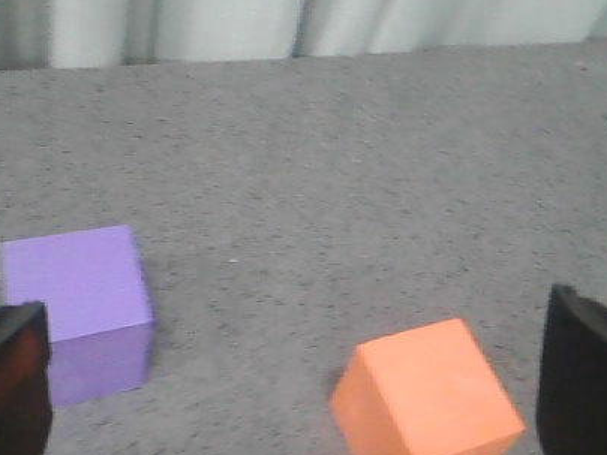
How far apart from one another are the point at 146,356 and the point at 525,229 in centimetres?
28.6

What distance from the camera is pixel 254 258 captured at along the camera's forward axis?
0.456 meters

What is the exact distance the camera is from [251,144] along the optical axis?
52.3 centimetres

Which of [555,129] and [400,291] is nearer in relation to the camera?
[400,291]

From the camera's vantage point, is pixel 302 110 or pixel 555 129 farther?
pixel 555 129

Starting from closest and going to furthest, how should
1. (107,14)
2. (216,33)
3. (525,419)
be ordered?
1. (525,419)
2. (107,14)
3. (216,33)

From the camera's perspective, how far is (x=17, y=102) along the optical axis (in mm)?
506

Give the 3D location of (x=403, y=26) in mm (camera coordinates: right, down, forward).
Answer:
(87, -174, 627)

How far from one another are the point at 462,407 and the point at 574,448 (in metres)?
0.257

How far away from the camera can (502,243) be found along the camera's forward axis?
50.6 cm

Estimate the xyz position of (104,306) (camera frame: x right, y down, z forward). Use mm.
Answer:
(-92, 36, 343)

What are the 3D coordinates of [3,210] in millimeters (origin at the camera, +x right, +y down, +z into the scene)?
(-180, -11, 442)

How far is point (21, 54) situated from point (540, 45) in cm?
46.2

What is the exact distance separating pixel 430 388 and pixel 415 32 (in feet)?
1.274

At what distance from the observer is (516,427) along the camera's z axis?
34.4 cm

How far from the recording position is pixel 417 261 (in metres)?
0.480

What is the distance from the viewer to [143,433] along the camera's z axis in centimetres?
36.9

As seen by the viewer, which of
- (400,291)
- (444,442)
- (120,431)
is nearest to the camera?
(444,442)

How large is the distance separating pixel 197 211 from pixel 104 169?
0.069 meters

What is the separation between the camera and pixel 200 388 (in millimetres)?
392

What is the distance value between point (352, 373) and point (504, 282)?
16.0 cm

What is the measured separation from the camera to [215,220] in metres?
0.469
